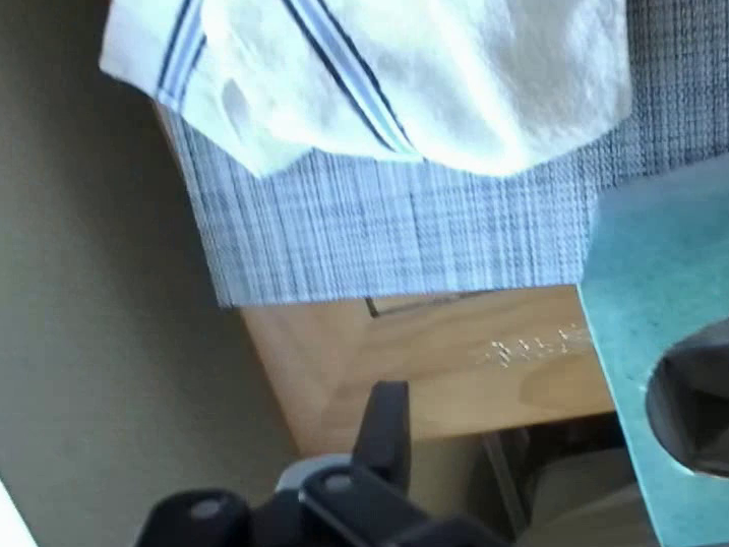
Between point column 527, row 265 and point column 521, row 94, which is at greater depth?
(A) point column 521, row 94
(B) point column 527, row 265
(B) point column 527, row 265
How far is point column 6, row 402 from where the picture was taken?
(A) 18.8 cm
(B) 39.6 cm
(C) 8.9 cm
(B) 39.6 cm
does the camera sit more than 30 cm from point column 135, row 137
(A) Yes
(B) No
(A) Yes
